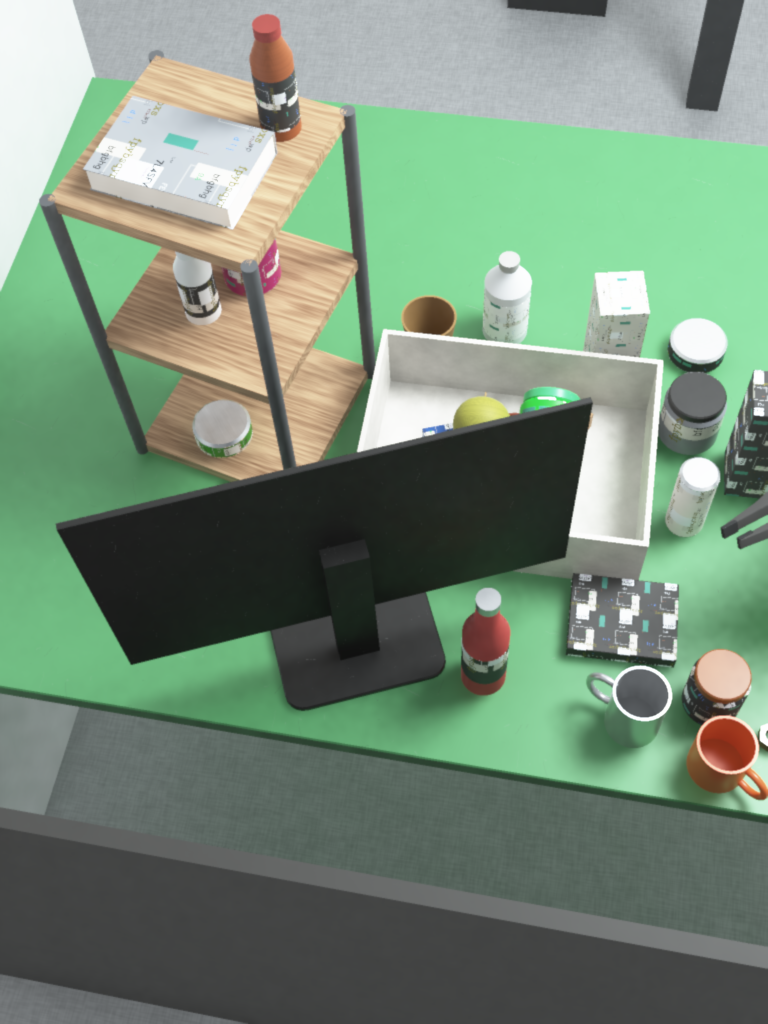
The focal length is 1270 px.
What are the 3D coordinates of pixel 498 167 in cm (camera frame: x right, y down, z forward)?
(19.4, -58.2, 214.7)

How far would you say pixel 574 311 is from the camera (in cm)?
198.8

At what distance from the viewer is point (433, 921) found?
129.0 centimetres

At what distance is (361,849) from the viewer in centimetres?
252.8

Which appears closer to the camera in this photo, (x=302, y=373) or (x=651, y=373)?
(x=651, y=373)

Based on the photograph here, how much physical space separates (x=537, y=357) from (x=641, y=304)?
167 mm

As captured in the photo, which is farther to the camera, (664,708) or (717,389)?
(717,389)

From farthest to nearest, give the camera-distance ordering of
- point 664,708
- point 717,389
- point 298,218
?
point 298,218
point 717,389
point 664,708

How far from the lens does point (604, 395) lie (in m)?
1.872

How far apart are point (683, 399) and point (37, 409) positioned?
96.2 centimetres

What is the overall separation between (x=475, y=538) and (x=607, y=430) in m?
0.414

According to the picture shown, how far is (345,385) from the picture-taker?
6.283ft

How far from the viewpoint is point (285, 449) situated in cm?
168.3

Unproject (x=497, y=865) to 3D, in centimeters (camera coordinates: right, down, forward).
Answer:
(22.4, 69.6, 250.1)

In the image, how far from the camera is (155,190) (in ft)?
4.596

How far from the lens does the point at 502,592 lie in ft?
5.750

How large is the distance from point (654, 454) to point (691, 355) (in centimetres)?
25.8
